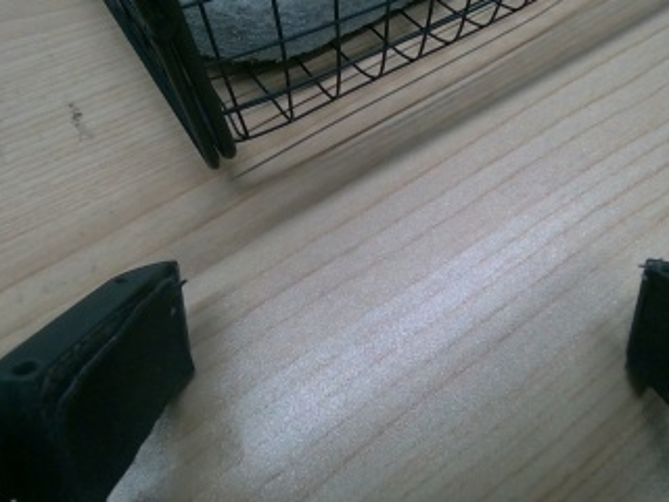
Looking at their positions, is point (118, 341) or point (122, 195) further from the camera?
point (122, 195)

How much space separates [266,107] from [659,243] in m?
0.113

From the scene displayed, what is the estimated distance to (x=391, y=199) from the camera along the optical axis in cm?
12.0

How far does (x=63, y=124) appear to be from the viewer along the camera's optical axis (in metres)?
0.139

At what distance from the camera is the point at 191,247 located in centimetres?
11.8

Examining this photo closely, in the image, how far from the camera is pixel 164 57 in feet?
0.285

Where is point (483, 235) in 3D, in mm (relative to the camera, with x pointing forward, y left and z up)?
(114, -38, 4)

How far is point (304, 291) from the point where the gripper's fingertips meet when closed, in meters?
0.023

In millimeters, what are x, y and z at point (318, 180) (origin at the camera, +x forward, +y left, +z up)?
(124, 4, 19)

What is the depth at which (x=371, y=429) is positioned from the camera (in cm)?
9.6

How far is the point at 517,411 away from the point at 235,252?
0.249 ft

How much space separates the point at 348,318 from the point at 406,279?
1.7 cm

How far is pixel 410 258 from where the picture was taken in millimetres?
112

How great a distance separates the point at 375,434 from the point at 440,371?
0.064 ft

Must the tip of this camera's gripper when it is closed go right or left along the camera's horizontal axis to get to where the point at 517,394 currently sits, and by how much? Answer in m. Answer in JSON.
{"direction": "right", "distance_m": 0.024}

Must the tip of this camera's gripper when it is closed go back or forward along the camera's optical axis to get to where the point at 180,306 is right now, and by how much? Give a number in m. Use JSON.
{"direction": "back", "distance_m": 0.027}

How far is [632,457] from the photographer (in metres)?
0.090

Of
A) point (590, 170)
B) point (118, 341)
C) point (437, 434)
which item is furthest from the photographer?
point (590, 170)

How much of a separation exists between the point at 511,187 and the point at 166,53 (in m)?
0.088

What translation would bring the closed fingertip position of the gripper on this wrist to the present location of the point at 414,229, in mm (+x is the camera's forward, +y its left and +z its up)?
(3, -5, 13)

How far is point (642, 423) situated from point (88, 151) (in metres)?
0.156

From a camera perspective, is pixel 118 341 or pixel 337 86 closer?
pixel 118 341

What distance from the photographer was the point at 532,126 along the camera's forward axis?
12.8 cm

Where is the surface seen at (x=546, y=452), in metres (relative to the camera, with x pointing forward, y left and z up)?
(0.091, -0.044, -0.042)

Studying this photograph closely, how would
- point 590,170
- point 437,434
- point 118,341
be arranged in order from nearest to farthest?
point 118,341
point 437,434
point 590,170

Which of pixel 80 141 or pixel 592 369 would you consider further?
pixel 80 141

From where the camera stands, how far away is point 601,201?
11.6 centimetres
